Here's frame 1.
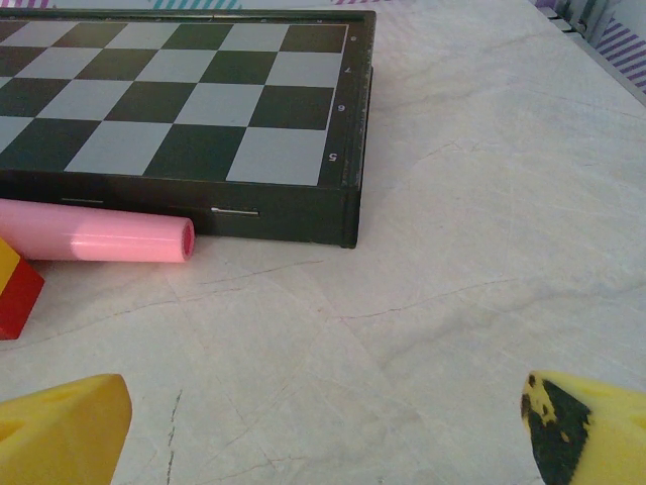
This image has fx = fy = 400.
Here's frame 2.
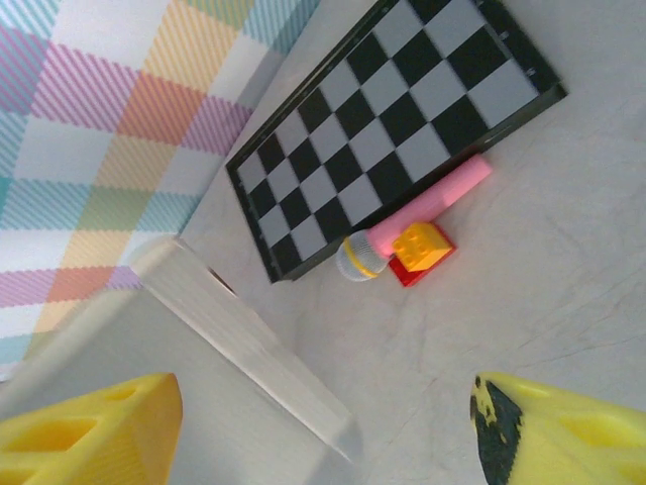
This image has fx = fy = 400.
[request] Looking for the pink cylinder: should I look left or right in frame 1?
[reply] left
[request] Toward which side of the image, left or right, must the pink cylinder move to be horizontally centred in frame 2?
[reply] left
